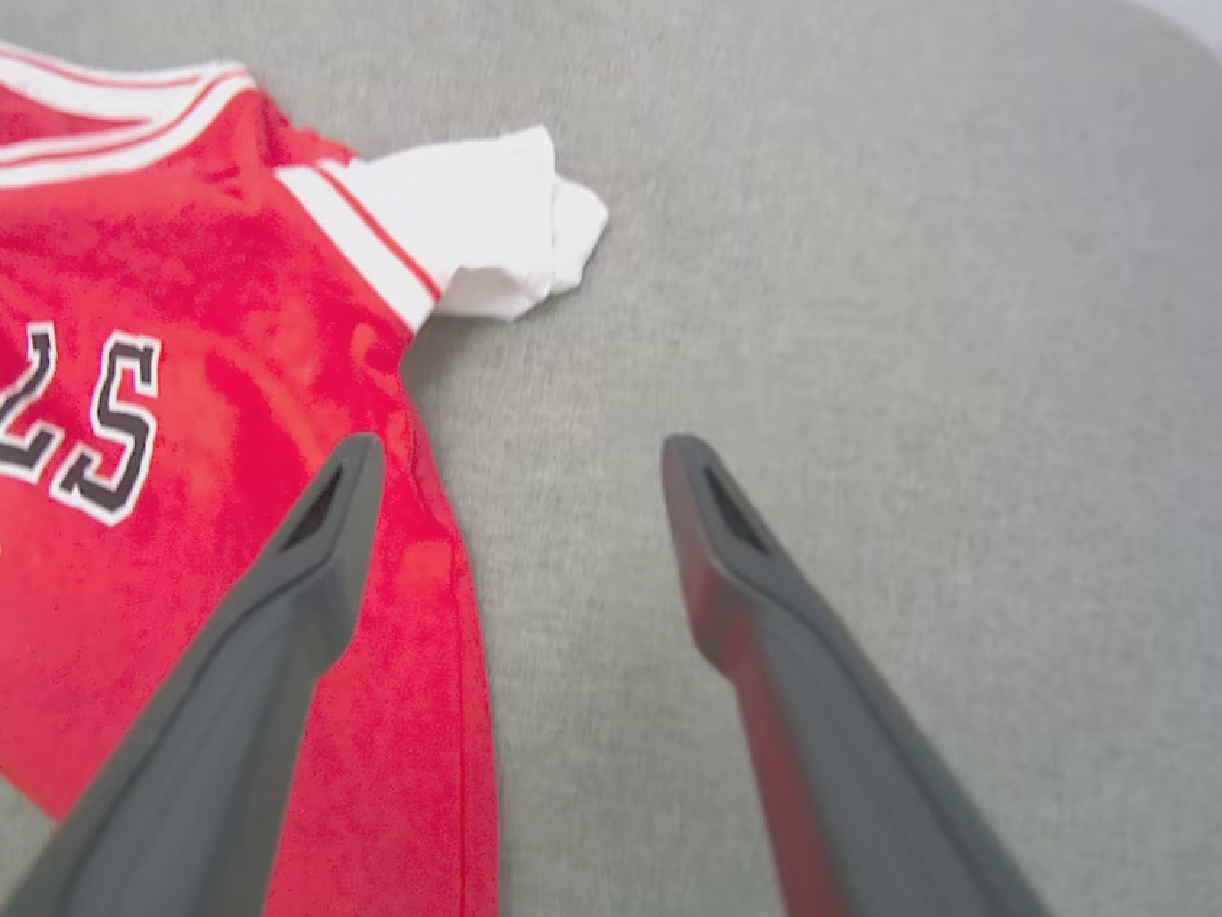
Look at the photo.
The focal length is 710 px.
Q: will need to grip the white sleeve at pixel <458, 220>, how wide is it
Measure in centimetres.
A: The white sleeve at pixel <458, 220>: about 5.5 centimetres.
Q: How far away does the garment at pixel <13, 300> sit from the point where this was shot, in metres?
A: The garment at pixel <13, 300> sits about 0.238 metres away.
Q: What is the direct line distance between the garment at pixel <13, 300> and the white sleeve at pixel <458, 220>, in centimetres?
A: Around 15.7 centimetres.
